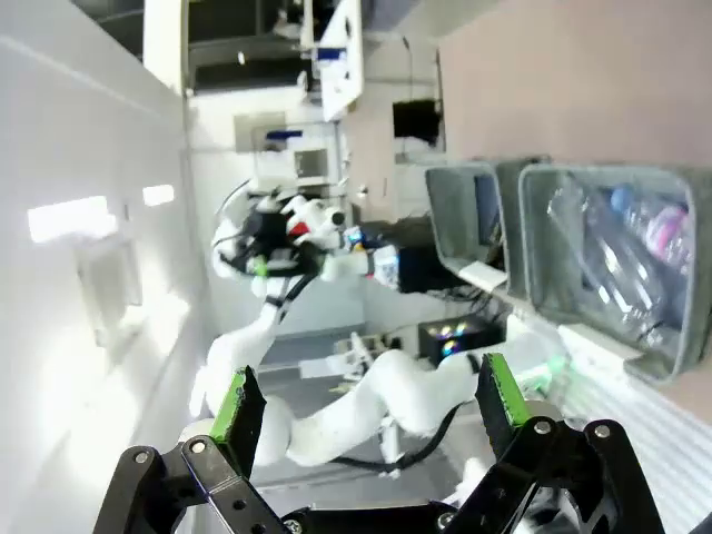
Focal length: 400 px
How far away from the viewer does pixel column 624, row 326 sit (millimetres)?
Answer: 465
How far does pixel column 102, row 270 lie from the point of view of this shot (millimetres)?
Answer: 2679
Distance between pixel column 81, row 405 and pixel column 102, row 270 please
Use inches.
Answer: 40.9
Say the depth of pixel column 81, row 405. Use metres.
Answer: 2.161
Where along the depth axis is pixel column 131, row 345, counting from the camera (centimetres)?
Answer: 306.5
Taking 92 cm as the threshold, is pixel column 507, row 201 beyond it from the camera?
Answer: No
